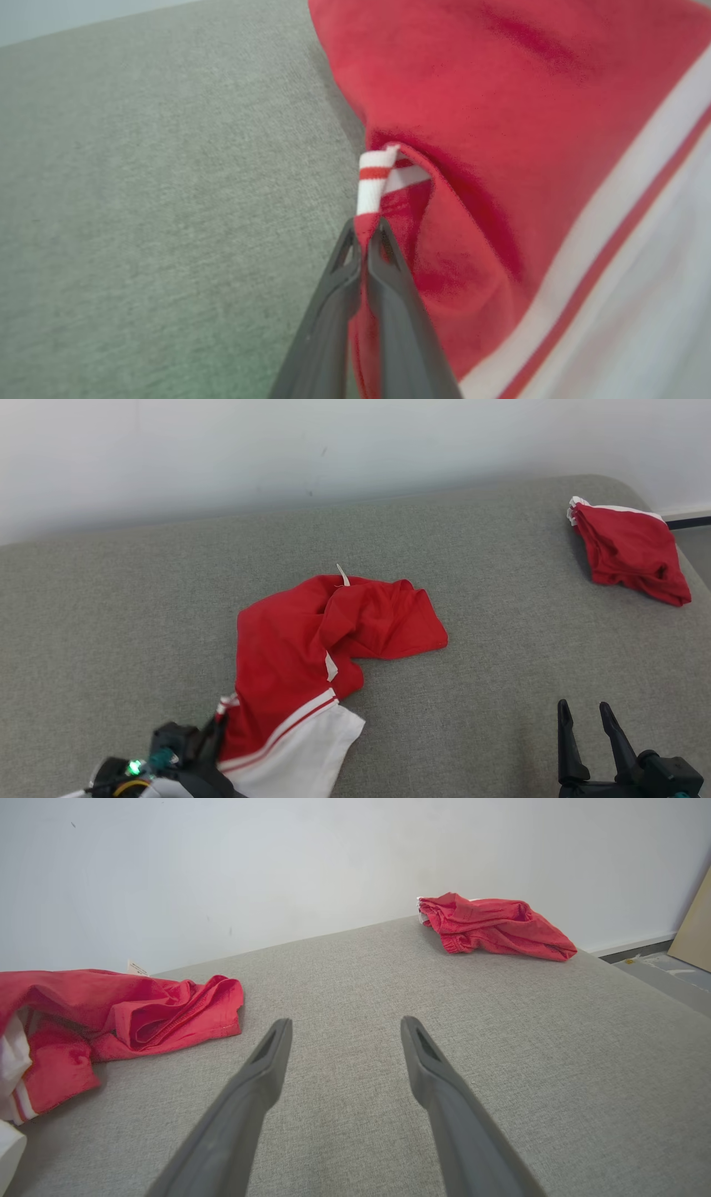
Q: Measure the straight-line distance from the spot at pixel 39,129 to the spot at pixel 277,50. (in mm)
A: ~131 mm
Q: Measure the straight-line distance from the spot at pixel 70,164 to the spot at pixel 178,44. (in mm)
A: ~109 mm
Q: Measure the straight-line distance from the spot at pixel 61,131 to the spot at pixel 130,280. (in mm)
A: ~103 mm
Q: Depth estimate for the spot at pixel 61,131, please. (in mm)
A: ~149 mm
Q: Is the spot at pixel 277,50 nearer than 140 mm to the camera or not?
A: No
Q: Do you think the spot at pixel 178,44 or the spot at pixel 39,129 is closer to the camera?
A: The spot at pixel 39,129
